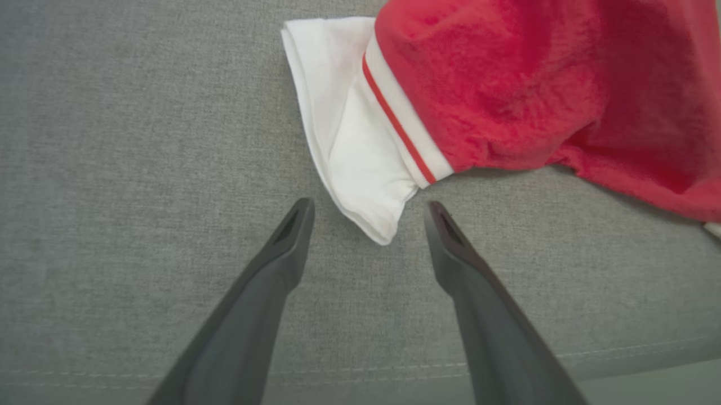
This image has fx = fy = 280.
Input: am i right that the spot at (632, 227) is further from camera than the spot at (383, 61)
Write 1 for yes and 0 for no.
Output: 1
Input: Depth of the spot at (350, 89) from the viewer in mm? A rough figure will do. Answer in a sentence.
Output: It's roughly 135 millimetres from the lens.
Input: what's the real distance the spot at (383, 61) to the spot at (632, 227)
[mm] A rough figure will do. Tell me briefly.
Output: approx 178 millimetres
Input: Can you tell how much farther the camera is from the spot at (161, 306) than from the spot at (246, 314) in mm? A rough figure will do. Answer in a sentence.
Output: The spot at (161, 306) is farther by 48 millimetres.
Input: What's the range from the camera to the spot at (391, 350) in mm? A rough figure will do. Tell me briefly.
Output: 128 millimetres, roughly.
